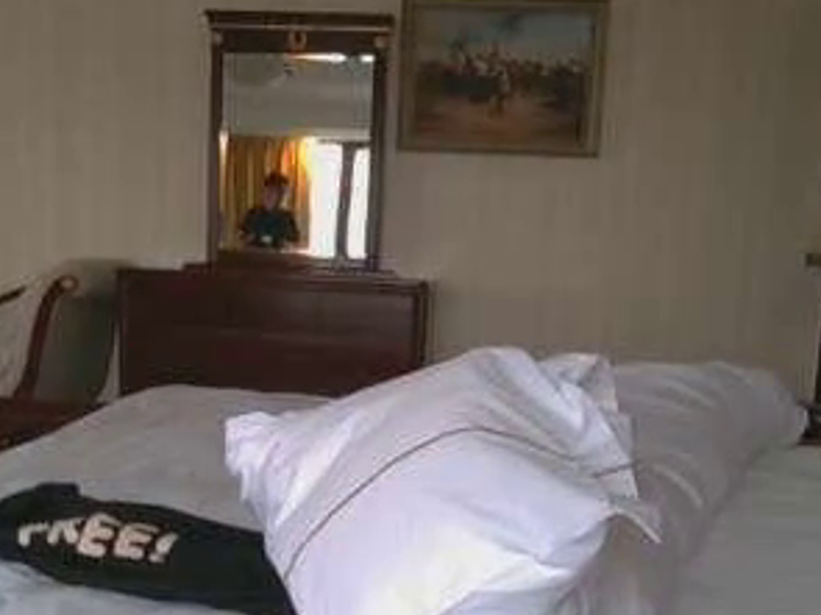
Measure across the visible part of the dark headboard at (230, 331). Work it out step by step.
Actual size: about 112.8 cm
Edges: (121, 331), (427, 331)
Size in the image = 427 - 121 = 306 px
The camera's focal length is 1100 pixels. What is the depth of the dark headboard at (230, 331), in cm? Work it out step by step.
Depth = focal length * actual size / size in the image = 1100 * 112.8 / 306 = 405.5 cm
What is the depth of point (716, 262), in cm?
424.2
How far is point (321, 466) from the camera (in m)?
1.04
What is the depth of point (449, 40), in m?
4.19
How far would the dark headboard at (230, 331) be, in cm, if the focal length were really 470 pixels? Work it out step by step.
Depth = focal length * actual size / size in the image = 470 * 112.8 / 306 = 173.3 cm
